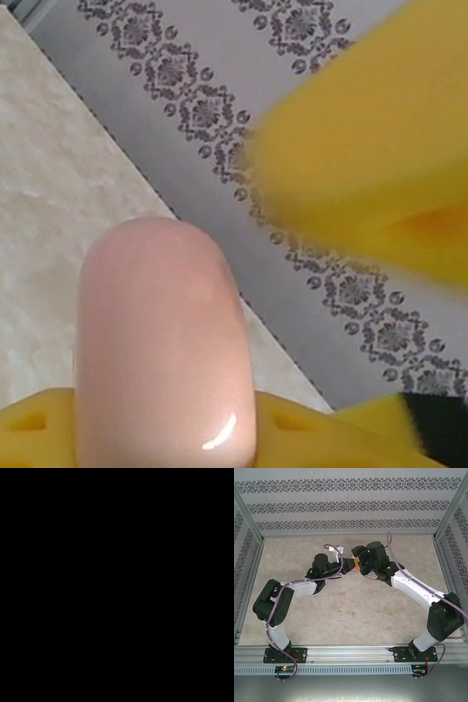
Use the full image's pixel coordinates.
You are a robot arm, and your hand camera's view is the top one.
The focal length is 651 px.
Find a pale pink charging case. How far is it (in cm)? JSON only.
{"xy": [163, 353], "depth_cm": 6.7}
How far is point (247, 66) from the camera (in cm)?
66.5
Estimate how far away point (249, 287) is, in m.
0.699
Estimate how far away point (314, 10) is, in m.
0.631
